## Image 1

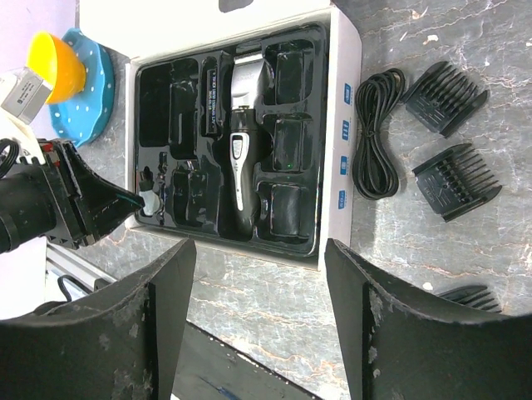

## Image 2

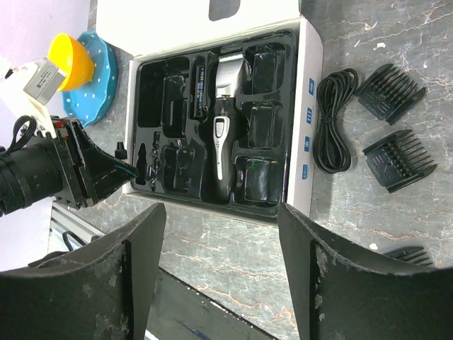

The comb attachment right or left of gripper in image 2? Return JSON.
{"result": "right"}
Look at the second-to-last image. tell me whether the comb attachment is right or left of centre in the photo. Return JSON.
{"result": "right"}
